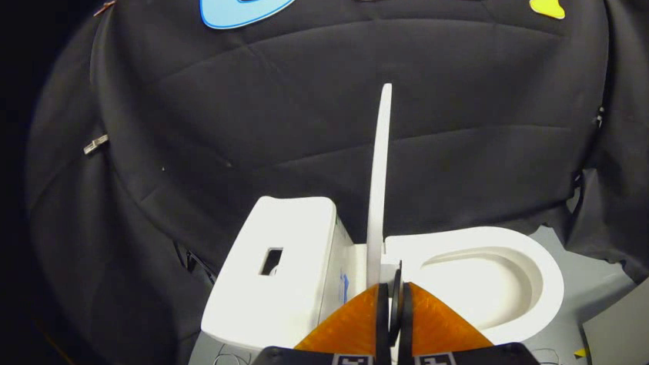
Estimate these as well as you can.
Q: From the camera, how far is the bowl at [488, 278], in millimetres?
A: approximately 512 millimetres
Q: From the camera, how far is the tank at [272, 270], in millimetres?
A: approximately 400 millimetres
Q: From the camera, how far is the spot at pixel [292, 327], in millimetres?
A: approximately 276 millimetres
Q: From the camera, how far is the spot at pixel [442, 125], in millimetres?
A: approximately 633 millimetres
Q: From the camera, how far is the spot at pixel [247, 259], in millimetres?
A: approximately 413 millimetres
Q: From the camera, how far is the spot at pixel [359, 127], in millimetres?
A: approximately 660 millimetres
